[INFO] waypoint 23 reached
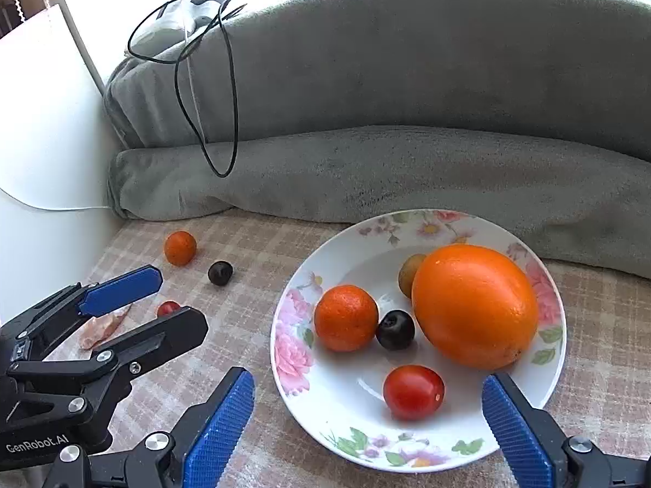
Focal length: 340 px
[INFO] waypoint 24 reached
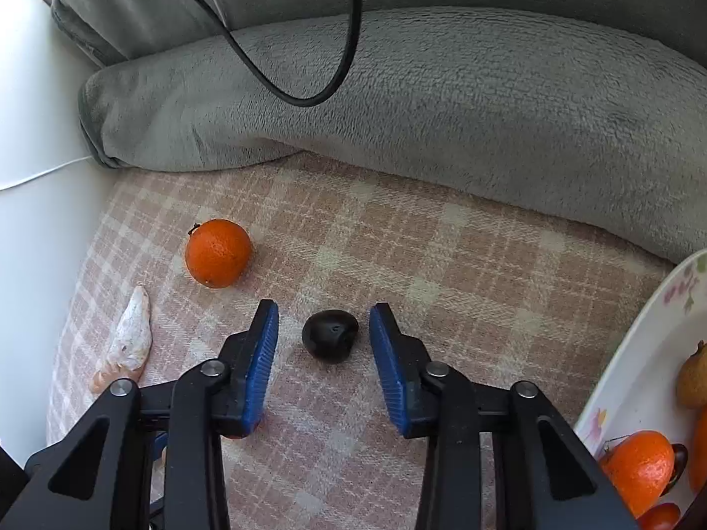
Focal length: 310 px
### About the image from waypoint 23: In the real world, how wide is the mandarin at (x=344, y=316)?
approx. 3.9 cm

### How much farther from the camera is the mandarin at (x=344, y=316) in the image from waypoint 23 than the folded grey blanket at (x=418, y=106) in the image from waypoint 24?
9.4 cm

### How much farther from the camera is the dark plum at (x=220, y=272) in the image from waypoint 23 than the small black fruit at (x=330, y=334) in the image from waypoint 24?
16.4 cm

